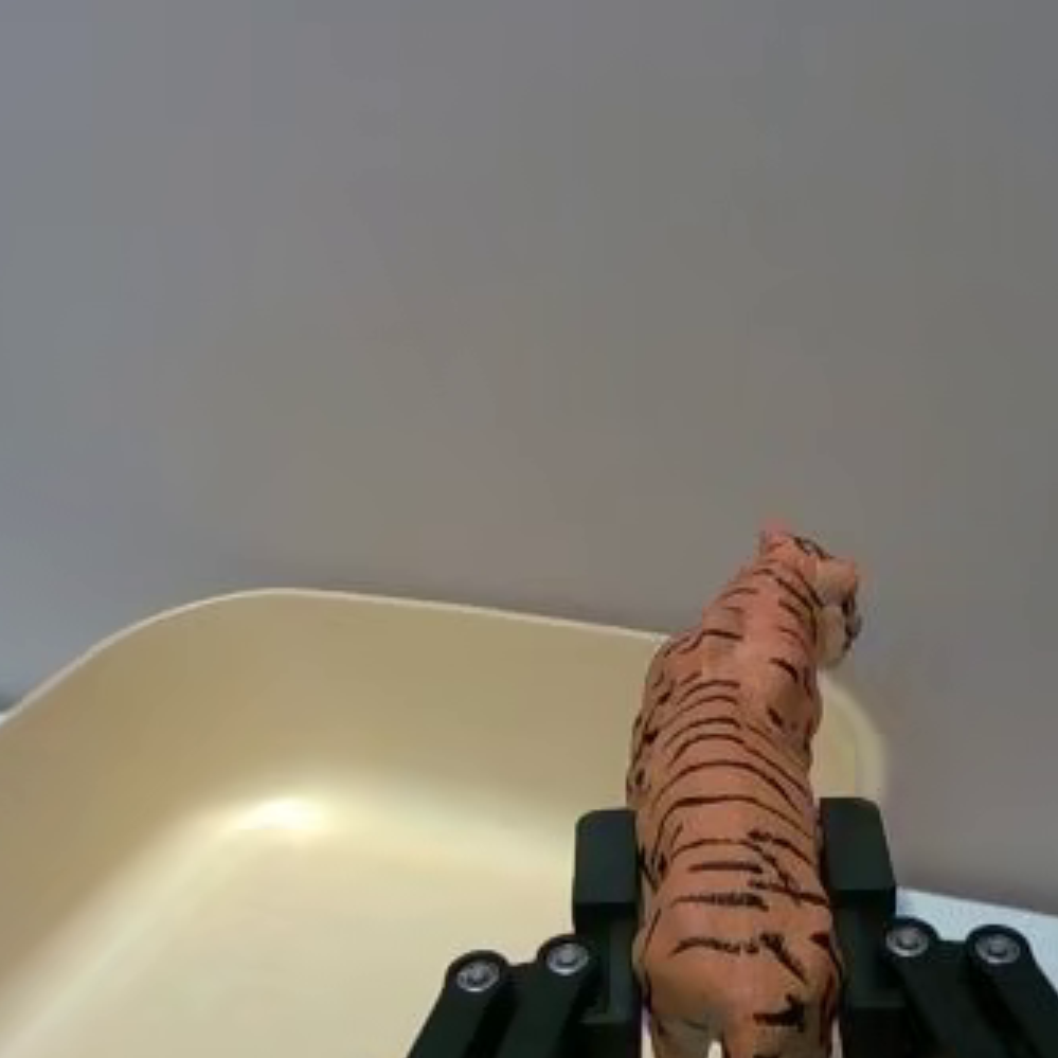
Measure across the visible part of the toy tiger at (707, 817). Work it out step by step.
Real size ≈ 2.4 cm
Edge pixels: (634, 813), (818, 824)
Size in pixels = sqrt((818 - 634)^2 + (824 - 813)^2) = 184 px
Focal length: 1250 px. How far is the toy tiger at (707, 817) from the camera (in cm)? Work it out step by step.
Depth = focal length * real size / size in pixels = 1250 * 2.4 / 184 = 16.3 cm
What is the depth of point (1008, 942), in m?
0.148
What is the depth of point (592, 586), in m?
0.373
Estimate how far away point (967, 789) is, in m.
0.369
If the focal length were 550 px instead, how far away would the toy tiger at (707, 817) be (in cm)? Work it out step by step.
Depth = focal length * real size / size in pixels = 550 * 2.4 / 184 = 7.2 cm
